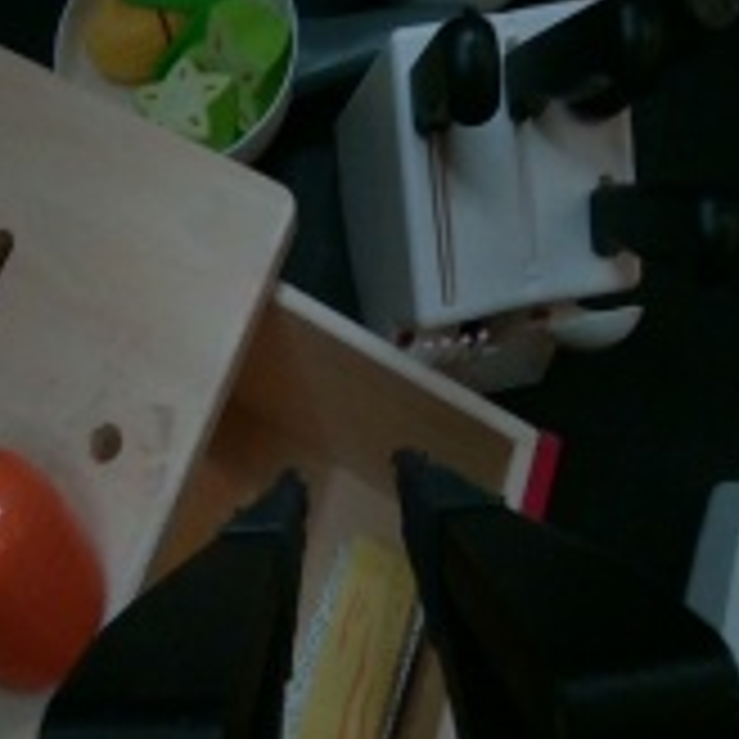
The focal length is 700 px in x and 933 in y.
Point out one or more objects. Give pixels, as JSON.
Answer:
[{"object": "pale yellow block", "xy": [349, 687]}]

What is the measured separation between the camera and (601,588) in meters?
0.092

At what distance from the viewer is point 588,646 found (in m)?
0.081

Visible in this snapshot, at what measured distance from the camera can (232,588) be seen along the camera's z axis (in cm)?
9.4

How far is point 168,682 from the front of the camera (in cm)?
7.5
